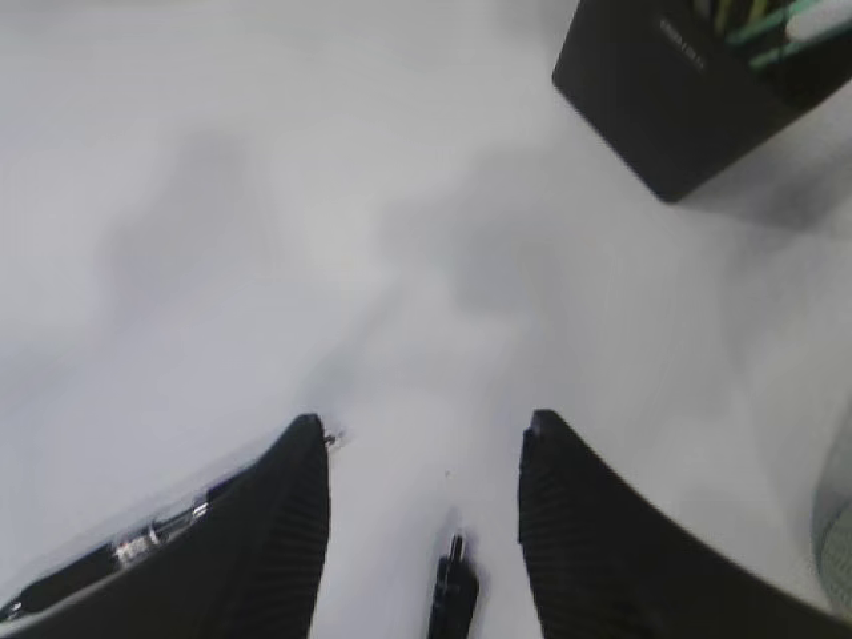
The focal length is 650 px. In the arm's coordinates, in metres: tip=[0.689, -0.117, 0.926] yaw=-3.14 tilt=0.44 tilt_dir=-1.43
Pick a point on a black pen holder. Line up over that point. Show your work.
Black pen holder: pixel (646, 72)
Going straight down, the gripper lands at: (436, 361)
Offset right in the picture ≈ 0.068 m
Offset up in the picture ≈ 0.097 m
Picture right, in the arm's axes = (cos(yaw), sin(yaw)) = (cos(-3.14), sin(-3.14)) = (-1.000, -0.002)
Picture up, in the arm's axes = (-sin(yaw), cos(yaw)) = (0.002, -1.000)
Move = offset right × picture right + offset up × picture up = 0.068 × (-1.000, -0.002) + 0.097 × (0.002, -1.000) = (-0.068, -0.097) m
Goal = tip + move = (0.689, -0.117) + (-0.068, -0.097) = (0.621, -0.214) m
Length of the move = √((-0.068)² + (-0.097)²) = 0.118 m
Already lined up (within 0.02 m)? 0.118 ≥ 0.02, so no
